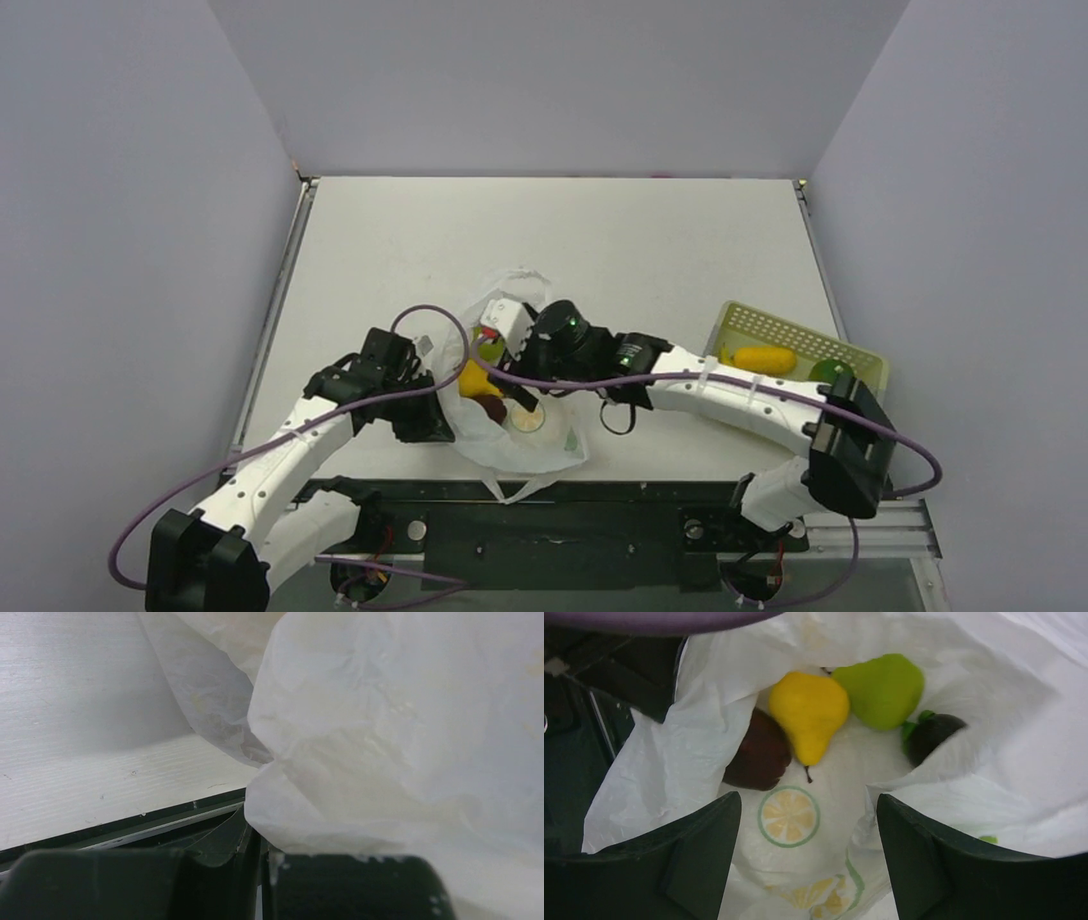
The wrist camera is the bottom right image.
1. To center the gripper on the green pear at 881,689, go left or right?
right
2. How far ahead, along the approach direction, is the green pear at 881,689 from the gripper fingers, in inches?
5.5
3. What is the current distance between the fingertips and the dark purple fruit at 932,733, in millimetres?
177
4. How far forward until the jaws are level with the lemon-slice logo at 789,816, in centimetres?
6.8
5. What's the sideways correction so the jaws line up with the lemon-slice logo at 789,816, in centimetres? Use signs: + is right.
-2.3
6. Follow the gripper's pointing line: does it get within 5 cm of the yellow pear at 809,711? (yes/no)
Yes.
